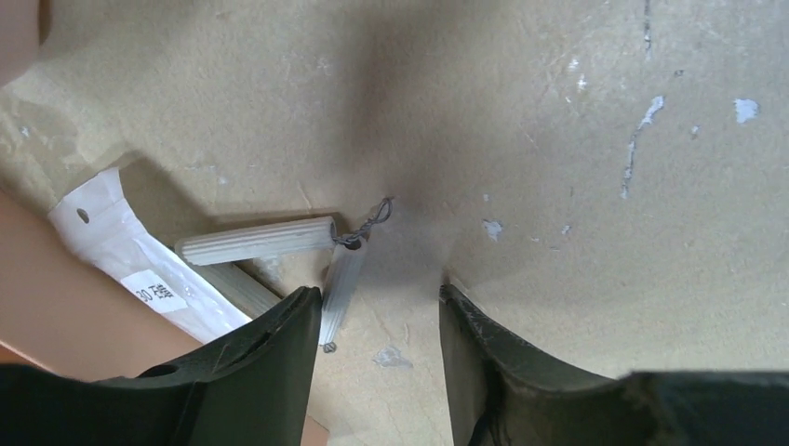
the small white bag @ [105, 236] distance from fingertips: 10.3 centimetres.
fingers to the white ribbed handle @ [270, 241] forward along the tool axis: 1.0 centimetres.
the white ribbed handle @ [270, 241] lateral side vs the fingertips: Left.
